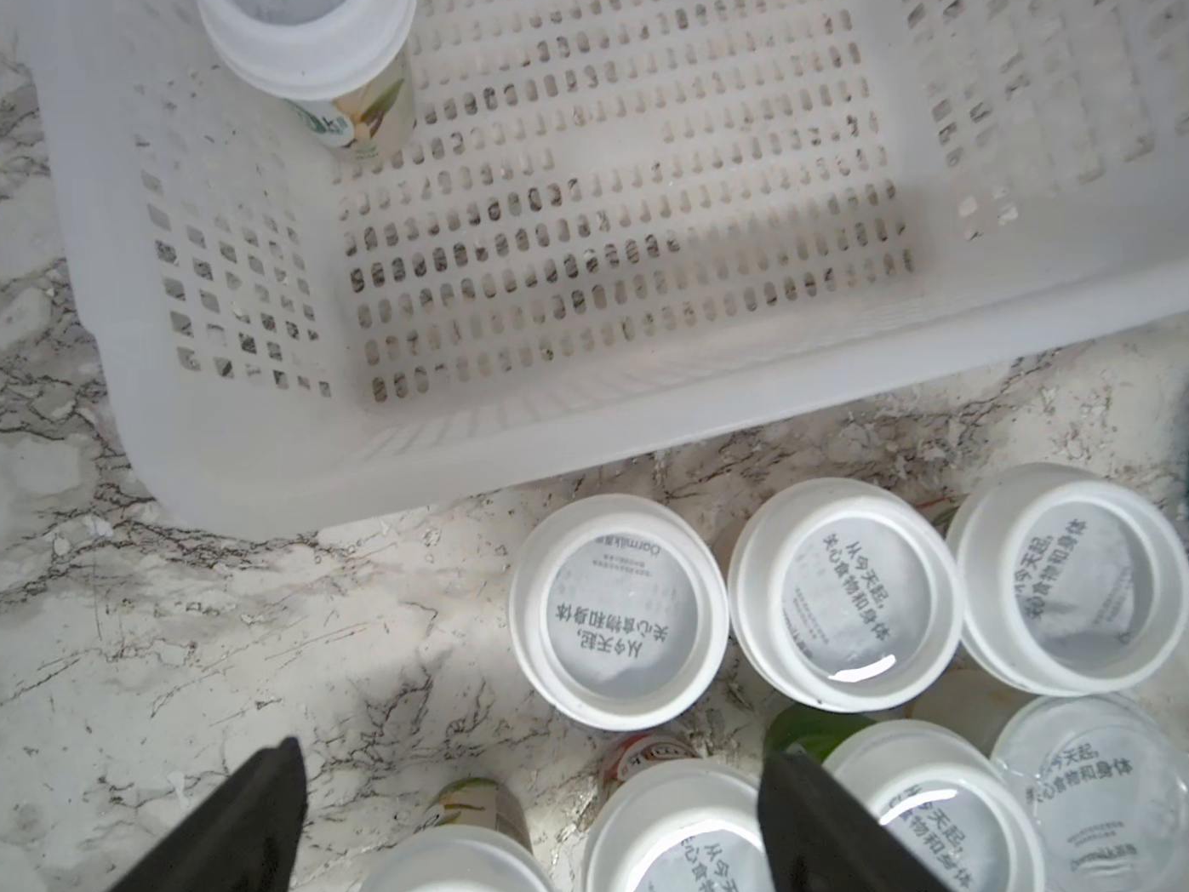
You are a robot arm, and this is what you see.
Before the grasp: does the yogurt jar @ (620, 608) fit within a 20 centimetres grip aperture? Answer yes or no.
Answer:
Yes.
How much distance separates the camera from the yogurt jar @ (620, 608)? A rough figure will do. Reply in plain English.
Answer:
From where the picture was taken, the yogurt jar @ (620, 608) is about 19 centimetres away.
